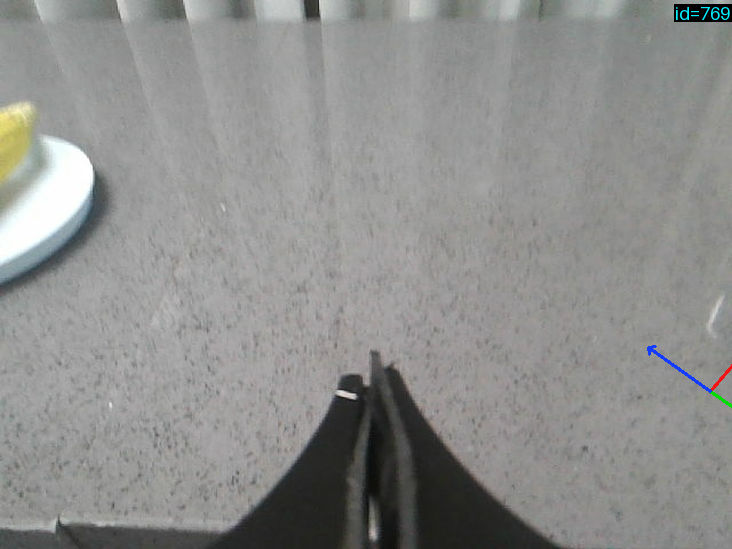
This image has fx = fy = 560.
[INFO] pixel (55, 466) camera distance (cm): 25.8
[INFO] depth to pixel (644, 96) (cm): 52.8
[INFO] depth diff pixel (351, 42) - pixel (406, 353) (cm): 36.0
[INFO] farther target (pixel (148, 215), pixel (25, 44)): pixel (25, 44)
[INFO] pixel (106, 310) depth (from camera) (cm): 33.2
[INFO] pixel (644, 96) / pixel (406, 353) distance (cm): 38.7
